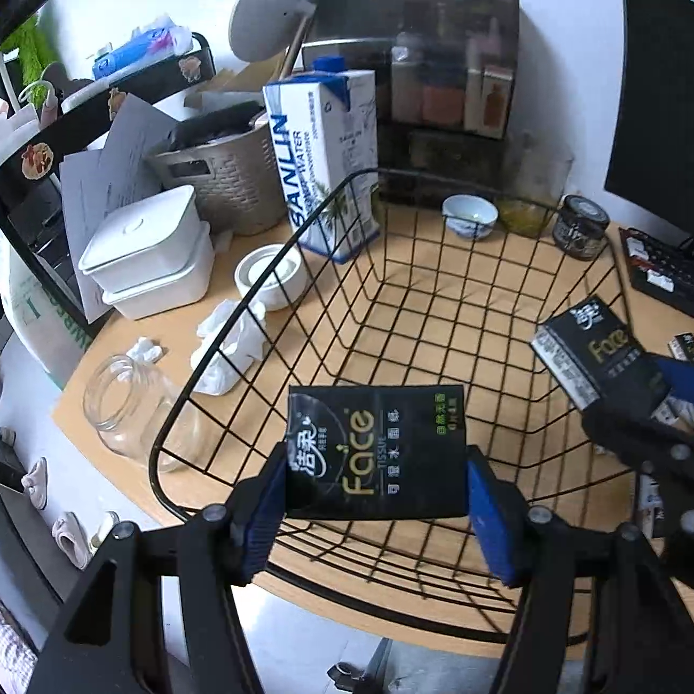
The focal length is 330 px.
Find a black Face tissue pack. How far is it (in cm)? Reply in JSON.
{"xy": [376, 450], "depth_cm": 10.3}
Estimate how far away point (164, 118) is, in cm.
28.3
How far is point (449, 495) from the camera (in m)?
0.10
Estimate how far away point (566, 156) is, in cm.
27.0
